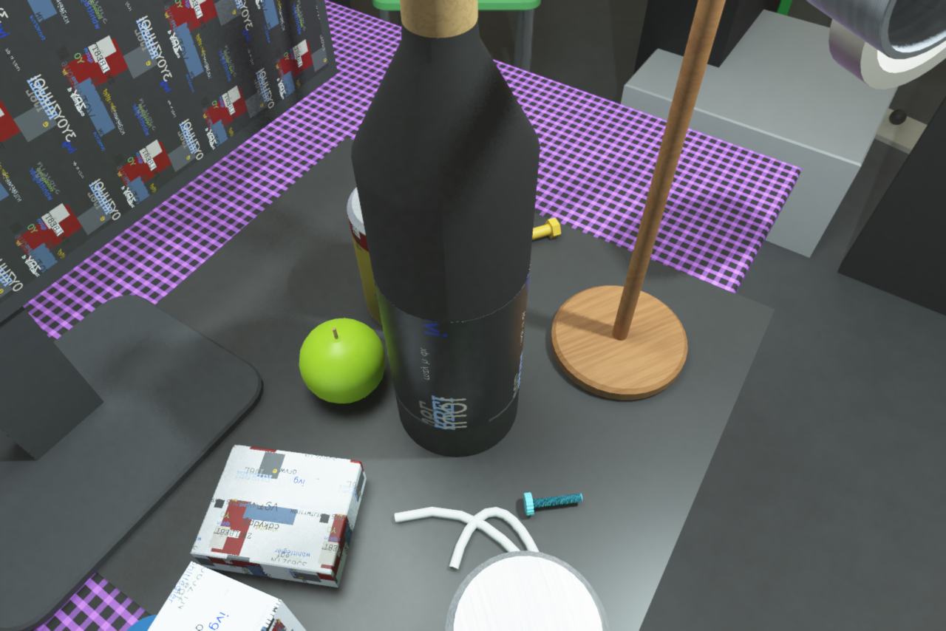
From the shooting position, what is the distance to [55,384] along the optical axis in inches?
17.60

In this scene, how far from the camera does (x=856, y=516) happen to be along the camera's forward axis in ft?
4.448

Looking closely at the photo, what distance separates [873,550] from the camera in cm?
131.4

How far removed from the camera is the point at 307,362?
46.5 cm

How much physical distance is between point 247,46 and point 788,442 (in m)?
1.383

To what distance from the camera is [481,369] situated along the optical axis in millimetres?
390

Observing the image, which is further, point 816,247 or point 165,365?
point 816,247

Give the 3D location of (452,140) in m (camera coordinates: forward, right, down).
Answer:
(0.276, -0.008, -0.072)

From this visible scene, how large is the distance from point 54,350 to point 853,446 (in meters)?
1.510

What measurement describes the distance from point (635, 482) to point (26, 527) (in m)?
0.398

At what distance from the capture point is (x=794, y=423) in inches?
58.54

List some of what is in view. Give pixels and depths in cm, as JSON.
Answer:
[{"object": "bottle", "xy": [448, 227], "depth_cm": 29.6}]

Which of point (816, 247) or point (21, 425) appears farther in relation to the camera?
point (816, 247)

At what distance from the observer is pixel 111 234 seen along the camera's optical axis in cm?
42.2

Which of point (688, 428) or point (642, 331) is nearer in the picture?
point (688, 428)

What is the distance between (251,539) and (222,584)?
174 mm

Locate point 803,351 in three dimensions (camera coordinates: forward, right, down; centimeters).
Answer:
(160.5, 78.5, 8.5)

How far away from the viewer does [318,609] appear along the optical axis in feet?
1.346
